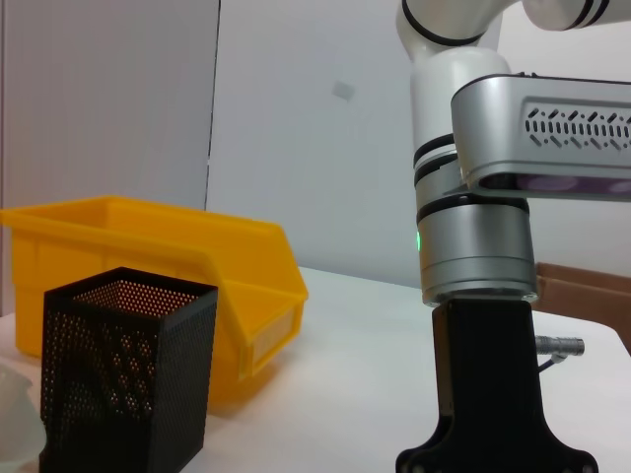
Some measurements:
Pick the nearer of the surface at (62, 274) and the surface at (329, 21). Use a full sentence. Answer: Measured from the camera, the closer of the surface at (62, 274) and the surface at (329, 21) is the surface at (62, 274).
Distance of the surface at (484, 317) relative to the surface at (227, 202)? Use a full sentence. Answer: Measured point to point, the surface at (227, 202) and the surface at (484, 317) are 26.8 in apart.
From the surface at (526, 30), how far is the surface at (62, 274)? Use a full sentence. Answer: The direct distance between the surface at (526, 30) and the surface at (62, 274) works out to 93.4 in.
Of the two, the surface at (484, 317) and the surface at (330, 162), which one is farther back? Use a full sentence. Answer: Of the surface at (484, 317) and the surface at (330, 162), the more remote from the camera is the surface at (330, 162).
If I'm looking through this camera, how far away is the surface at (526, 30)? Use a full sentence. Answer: The z-distance from the camera to the surface at (526, 30) is 94.8 in.
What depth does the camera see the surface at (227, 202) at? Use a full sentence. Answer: The depth of the surface at (227, 202) is 36.6 in.
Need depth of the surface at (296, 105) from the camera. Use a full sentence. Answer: The range from the camera to the surface at (296, 105) is 34.6 in.
